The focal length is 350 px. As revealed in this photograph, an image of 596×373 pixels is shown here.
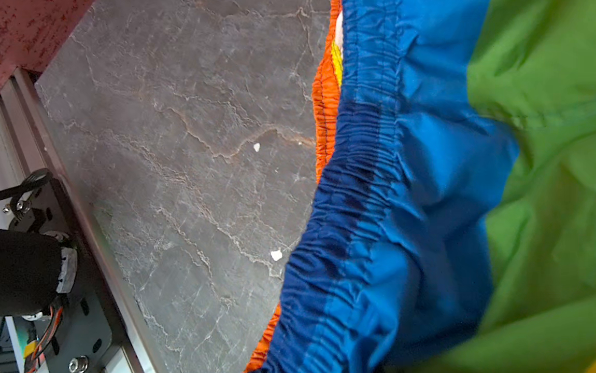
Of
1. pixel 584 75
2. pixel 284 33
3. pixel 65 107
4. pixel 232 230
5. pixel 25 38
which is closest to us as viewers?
pixel 584 75

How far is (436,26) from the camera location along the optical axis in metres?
0.137

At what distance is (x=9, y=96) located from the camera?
51.8cm

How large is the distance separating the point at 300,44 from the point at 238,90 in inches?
2.48

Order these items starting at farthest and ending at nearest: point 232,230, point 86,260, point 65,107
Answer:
1. point 65,107
2. point 86,260
3. point 232,230

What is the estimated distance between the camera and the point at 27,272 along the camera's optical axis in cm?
30.6

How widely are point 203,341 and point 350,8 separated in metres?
0.221

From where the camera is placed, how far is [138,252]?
12.41 inches

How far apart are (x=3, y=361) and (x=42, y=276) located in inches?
4.60

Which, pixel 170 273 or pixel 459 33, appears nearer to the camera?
pixel 459 33

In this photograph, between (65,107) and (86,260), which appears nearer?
(86,260)

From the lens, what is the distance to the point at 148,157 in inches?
13.36

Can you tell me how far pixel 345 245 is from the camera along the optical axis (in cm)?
11.9

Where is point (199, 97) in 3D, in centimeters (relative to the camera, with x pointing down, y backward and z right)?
(-7.2, -32.3, -8.2)

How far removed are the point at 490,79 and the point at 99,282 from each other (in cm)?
32.6

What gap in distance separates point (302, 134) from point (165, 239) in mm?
140

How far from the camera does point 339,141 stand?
139 millimetres

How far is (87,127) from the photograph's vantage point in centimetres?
40.4

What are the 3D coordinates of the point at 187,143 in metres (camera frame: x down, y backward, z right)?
(-0.034, -0.316, -0.090)

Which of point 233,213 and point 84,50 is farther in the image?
point 84,50

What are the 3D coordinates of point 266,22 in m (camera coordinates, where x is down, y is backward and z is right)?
(-0.129, -0.302, -0.024)

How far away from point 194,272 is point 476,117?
22.2cm

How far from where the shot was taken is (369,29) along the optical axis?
14.9 centimetres
